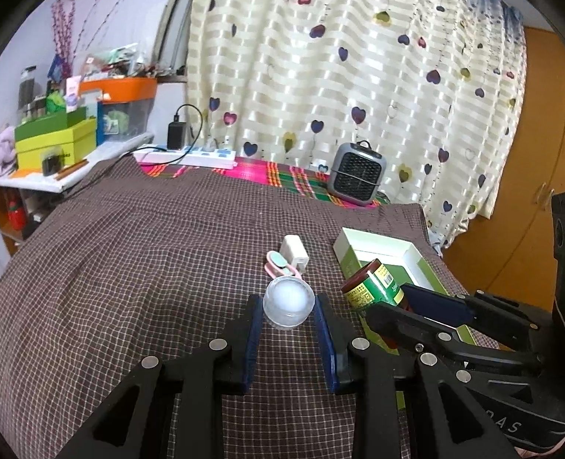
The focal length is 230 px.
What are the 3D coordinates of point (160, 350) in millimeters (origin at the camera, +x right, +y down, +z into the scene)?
(-103, 99, 150)

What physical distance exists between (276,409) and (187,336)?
0.319ft

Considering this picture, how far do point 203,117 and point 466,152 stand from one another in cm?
102.2

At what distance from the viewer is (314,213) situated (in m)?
0.394

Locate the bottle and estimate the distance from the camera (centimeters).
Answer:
(363, 288), 12.1 centimeters

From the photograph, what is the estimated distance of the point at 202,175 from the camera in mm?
397

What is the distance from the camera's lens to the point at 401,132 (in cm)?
71.2

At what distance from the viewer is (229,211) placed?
34.3cm

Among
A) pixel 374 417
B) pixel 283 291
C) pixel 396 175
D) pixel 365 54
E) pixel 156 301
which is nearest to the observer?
pixel 374 417

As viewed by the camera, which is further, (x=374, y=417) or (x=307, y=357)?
(x=307, y=357)

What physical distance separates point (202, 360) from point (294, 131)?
2.398 feet

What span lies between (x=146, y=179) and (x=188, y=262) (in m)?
0.237

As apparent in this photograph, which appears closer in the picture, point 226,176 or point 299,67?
point 226,176

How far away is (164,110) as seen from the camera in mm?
676

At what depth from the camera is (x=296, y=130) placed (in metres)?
0.692

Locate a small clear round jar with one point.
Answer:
(288, 300)

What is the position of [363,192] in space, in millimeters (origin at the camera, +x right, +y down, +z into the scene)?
(184, -85, 490)

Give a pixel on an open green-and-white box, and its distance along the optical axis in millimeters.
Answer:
(379,240), 330 millimeters

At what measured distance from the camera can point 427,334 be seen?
0.279ft

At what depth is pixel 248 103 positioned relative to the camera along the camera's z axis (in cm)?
61.7
